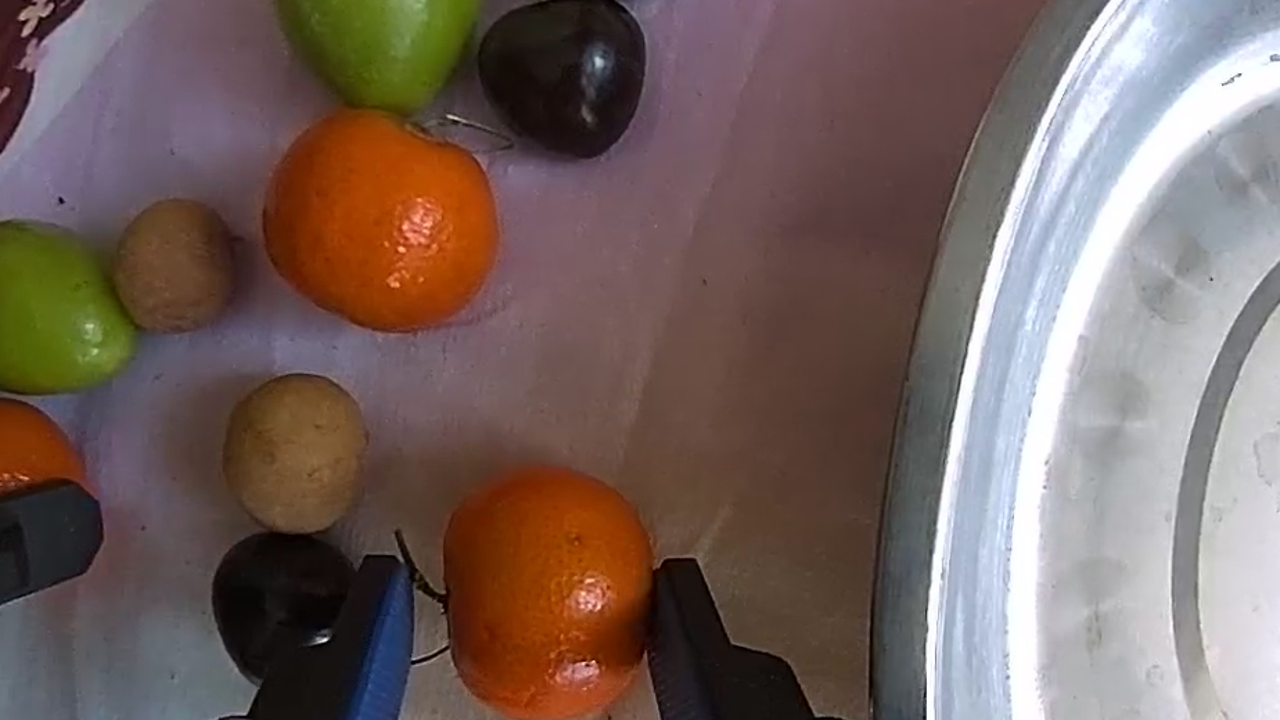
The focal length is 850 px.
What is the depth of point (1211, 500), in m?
0.11
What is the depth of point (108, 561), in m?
0.16
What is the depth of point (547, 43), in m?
0.13
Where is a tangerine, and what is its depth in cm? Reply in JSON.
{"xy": [377, 213], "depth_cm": 12.1}
